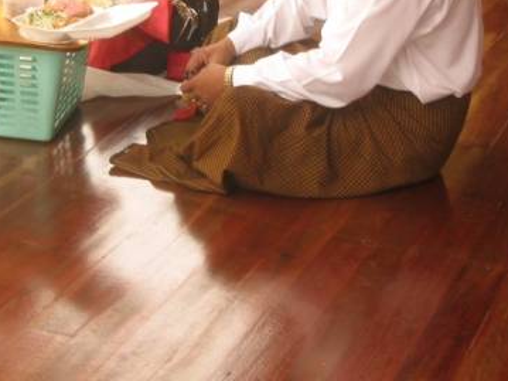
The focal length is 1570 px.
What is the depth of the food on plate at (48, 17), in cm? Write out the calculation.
Edges: (14, 18), (76, 20)
Real span ≈ 14.5 cm
Span in pixels = √((76 − 14)² + (20 − 18)²) = 62 px
Depth = focal length × real span ÷ span in pixels = 1570 × 14.5 ÷ 62 = 367.2 cm
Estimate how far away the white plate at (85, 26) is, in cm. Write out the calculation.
Edges: (15, 27), (153, 11)
Real span ≈ 33.0 cm
Span in pixels = √((153 − 15)² + (27 − 11)²) = 139 px
Depth = focal length × real span ÷ span in pixels = 1570 × 33.0 ÷ 139 = 372.7 cm
